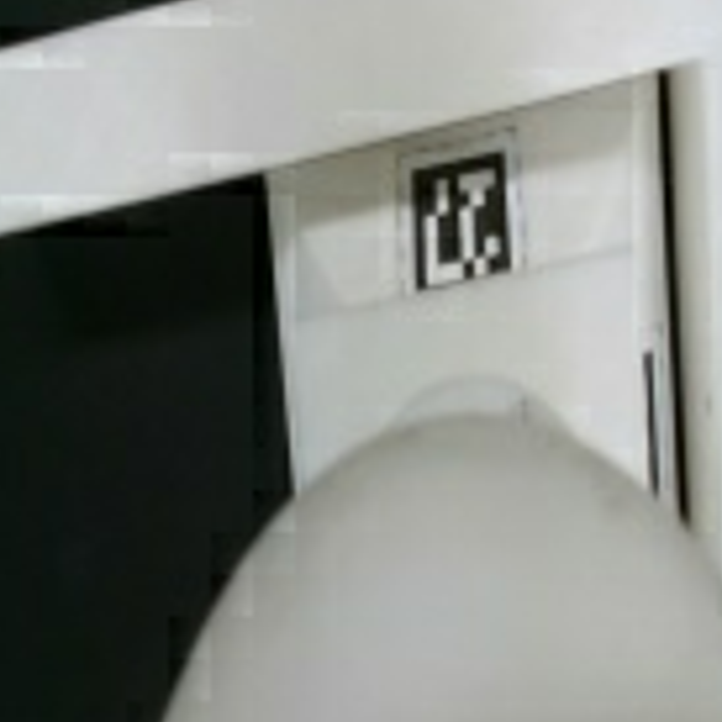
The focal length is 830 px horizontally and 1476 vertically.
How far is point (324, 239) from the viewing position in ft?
0.598

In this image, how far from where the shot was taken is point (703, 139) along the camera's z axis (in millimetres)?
156

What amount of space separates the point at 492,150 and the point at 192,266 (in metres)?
0.074

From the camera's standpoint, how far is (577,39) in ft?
0.515

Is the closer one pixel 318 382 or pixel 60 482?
pixel 318 382

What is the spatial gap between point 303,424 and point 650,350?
0.251 ft

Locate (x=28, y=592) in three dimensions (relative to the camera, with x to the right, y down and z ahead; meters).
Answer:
(-0.085, 0.033, 0.215)

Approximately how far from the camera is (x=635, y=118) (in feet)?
0.568

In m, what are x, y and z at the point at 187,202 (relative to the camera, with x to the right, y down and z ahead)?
(-0.042, -0.021, 0.201)

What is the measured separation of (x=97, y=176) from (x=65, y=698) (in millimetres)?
85

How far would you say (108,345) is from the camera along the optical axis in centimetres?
20.7

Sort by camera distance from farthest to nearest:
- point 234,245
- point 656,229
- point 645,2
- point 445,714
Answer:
1. point 234,245
2. point 656,229
3. point 645,2
4. point 445,714

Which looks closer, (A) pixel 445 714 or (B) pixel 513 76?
(A) pixel 445 714

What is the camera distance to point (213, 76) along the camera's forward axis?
0.547ft

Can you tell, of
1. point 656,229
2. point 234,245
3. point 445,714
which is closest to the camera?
point 445,714

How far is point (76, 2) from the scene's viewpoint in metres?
0.201

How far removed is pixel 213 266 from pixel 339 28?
5.5 cm

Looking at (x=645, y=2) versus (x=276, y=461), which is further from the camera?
(x=276, y=461)

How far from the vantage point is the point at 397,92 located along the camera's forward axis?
162 mm

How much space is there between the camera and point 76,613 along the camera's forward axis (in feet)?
0.701

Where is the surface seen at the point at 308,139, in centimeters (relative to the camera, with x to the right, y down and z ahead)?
(-1.0, -2.5, 16.6)

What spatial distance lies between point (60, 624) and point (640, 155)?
15.4cm

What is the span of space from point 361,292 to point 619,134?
0.189 feet
